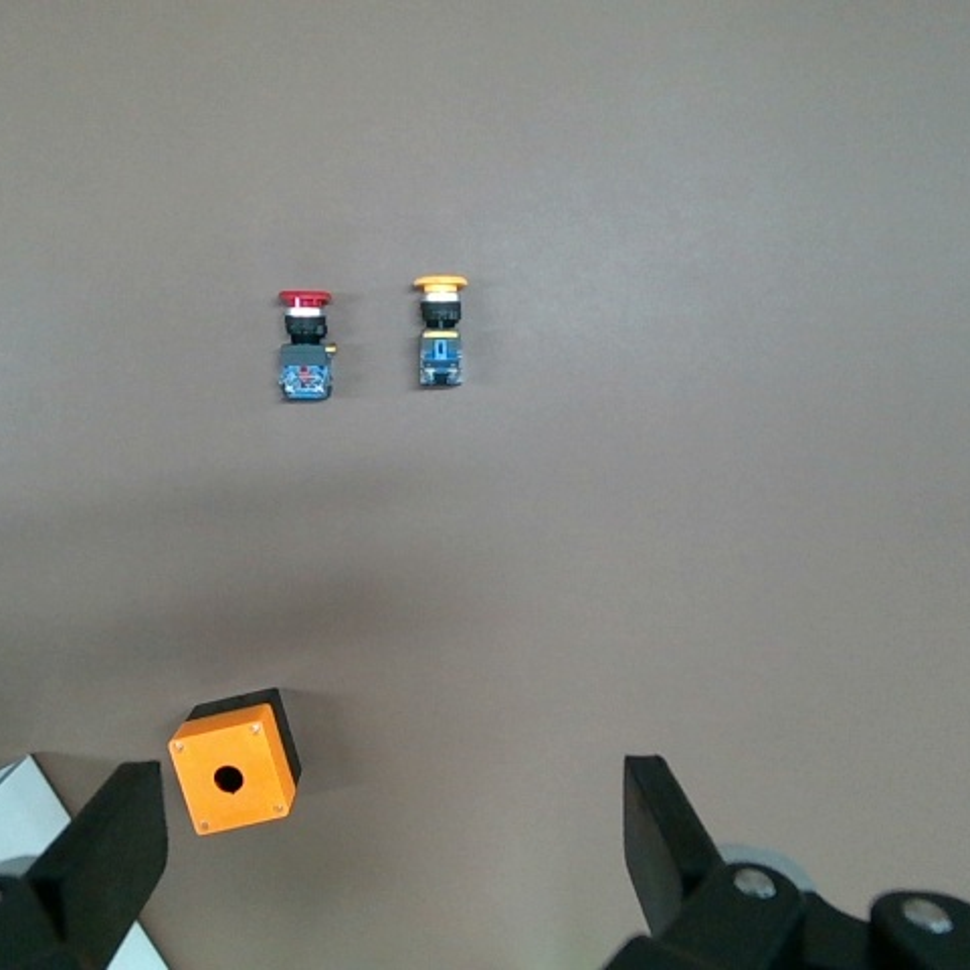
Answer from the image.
- Vertical offset of the red-capped button at x=308, y=344 w.r.t. gripper axis, end-effector frame. Give it in cm.
= 11.6 up
- Q: how far are the fingertips from the orange-capped button at x=441, y=332 in cm? Leave out the unit.
= 43.0
- right shift needed to reach the red-capped button at x=308, y=344? Return a boolean.
= False
- The red-capped button at x=308, y=344 is how far from the camera in cm? Leave out the unit.
= 56.9
